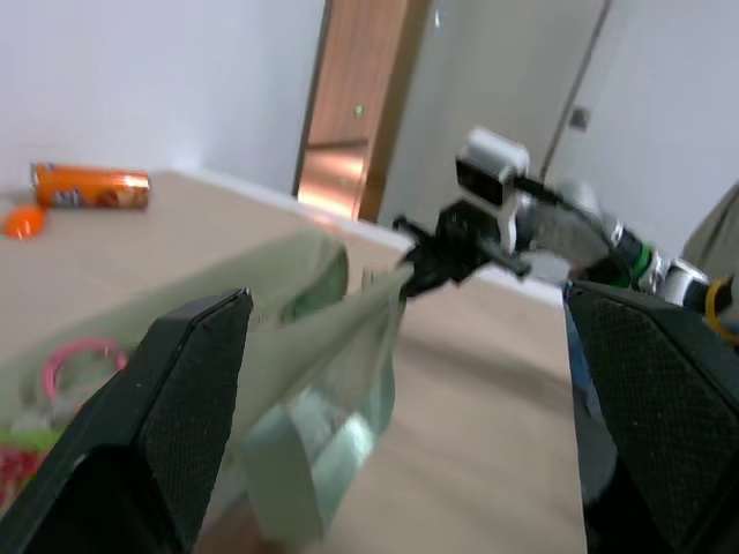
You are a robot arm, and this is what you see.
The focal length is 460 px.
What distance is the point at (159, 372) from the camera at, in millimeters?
64 millimeters

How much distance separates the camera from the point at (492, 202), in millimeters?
346 millimeters

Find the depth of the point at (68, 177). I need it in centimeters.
59.0 centimeters

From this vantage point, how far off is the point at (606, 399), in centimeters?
8.5 centimeters

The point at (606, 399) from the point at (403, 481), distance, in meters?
0.265 meters

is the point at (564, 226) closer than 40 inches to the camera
Yes

